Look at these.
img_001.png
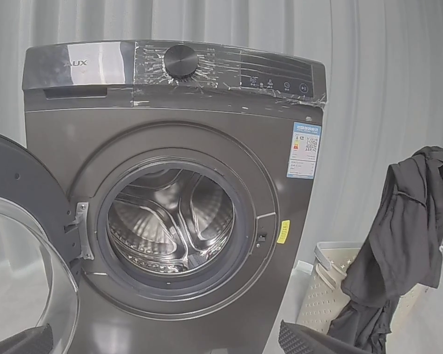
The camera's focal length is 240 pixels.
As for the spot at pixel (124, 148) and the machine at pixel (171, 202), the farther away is the machine at pixel (171, 202).
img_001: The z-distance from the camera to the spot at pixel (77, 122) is 382mm.
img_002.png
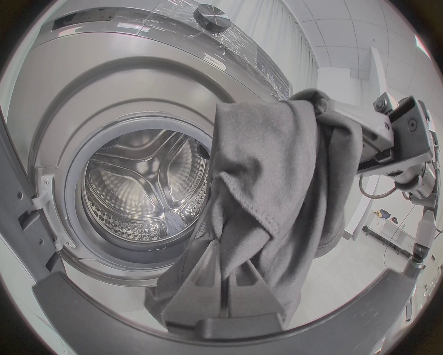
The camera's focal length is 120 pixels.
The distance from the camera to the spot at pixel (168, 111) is 143mm.
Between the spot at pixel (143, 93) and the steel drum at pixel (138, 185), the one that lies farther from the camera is the steel drum at pixel (138, 185).
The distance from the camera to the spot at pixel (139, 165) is 387mm.
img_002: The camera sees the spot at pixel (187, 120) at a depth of 161mm.
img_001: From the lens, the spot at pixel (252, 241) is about 531mm away.
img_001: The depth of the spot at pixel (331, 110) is 1140mm.
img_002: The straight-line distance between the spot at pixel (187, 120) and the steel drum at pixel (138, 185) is 388mm.
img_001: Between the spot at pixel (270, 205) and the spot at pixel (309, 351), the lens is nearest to the spot at pixel (309, 351).
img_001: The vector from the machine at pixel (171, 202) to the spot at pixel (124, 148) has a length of 376mm.
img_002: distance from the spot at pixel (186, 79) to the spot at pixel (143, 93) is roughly 62mm
